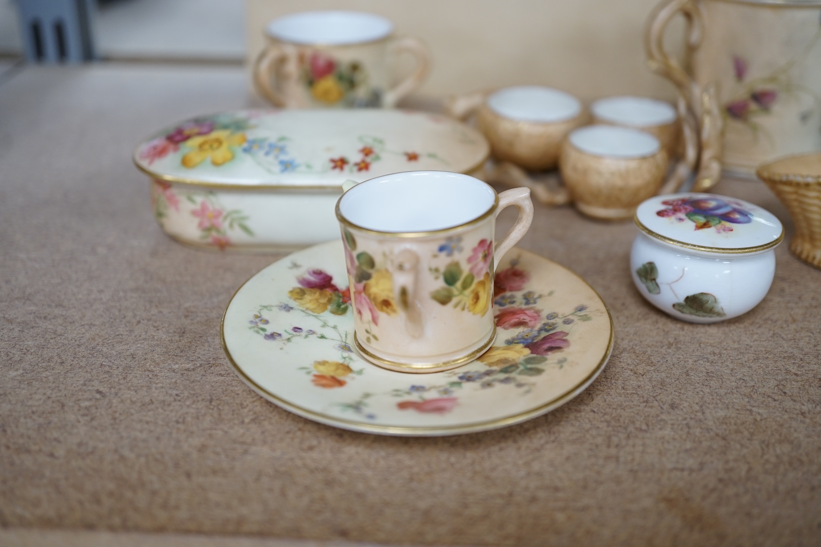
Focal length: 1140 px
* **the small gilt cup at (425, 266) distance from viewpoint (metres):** 0.295
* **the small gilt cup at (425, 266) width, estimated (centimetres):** 4.0
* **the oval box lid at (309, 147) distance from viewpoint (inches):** 14.8
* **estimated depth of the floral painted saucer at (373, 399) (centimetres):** 29.2
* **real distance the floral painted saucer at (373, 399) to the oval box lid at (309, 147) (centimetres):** 11.4
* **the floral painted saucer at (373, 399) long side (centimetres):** 10.4
